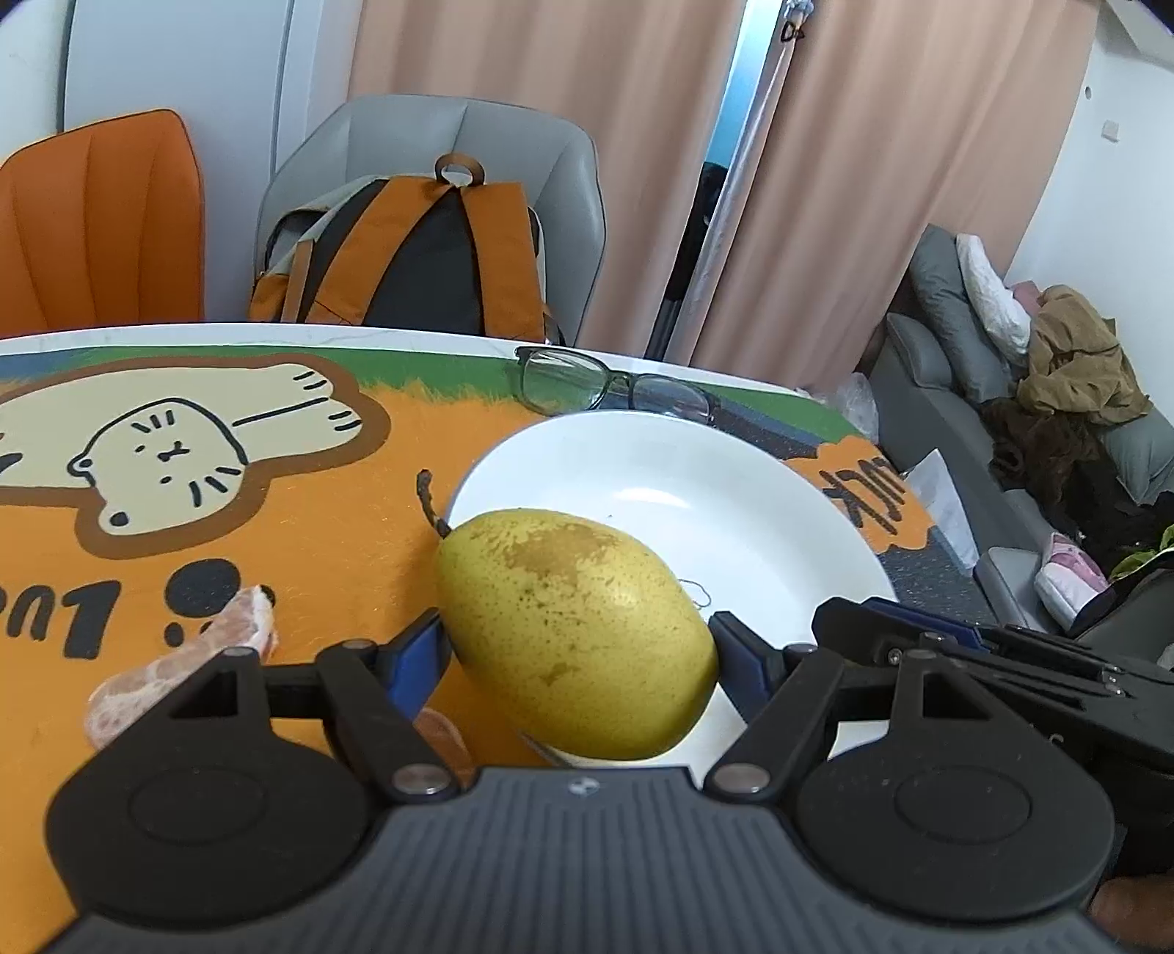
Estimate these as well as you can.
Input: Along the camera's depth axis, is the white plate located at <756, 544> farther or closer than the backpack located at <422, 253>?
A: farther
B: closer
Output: B
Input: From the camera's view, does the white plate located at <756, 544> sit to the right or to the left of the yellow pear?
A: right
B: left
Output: A
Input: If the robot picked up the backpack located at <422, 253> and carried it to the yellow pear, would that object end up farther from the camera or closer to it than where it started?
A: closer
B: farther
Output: A
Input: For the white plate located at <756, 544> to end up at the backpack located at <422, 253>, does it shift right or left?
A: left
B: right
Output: A
